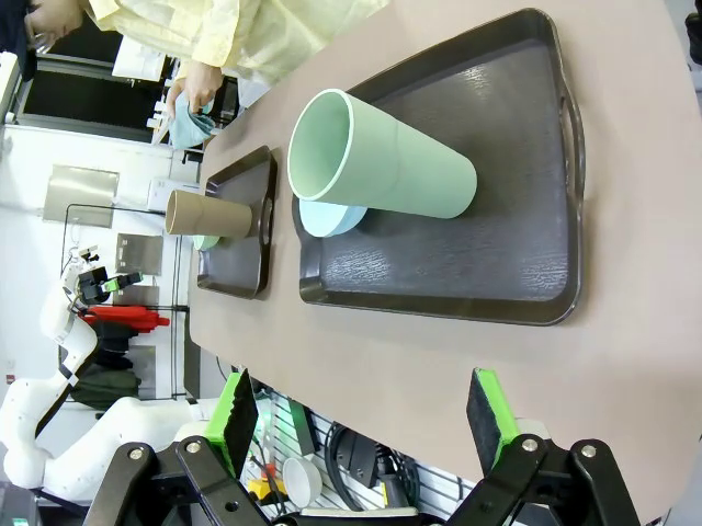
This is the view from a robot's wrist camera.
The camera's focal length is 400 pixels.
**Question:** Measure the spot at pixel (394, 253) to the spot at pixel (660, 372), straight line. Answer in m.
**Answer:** They're about 0.299 m apart.

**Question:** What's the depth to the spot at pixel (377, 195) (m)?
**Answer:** Estimated at 0.296 m.

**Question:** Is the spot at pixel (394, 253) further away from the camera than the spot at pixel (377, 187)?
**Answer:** Yes

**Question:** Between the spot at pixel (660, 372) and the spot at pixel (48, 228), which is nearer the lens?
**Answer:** The spot at pixel (660, 372) is nearer the lens.

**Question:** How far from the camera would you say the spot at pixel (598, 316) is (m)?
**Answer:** The spot at pixel (598, 316) sits about 0.267 m away.

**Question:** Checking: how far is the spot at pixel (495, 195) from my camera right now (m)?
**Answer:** Estimated at 0.345 m.

